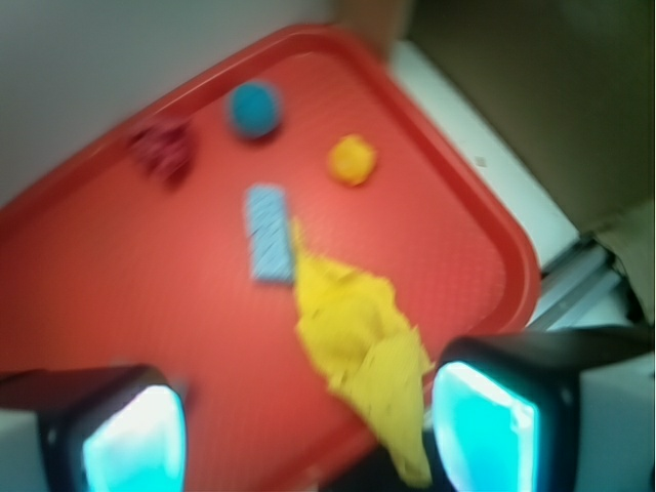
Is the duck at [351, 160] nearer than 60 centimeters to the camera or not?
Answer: Yep
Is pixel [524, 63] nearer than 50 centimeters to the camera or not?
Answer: Yep
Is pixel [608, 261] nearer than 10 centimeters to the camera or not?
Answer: Nope
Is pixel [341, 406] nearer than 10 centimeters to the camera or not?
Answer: Nope
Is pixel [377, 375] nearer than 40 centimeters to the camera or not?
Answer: Yep
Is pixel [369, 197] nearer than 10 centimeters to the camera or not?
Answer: Nope
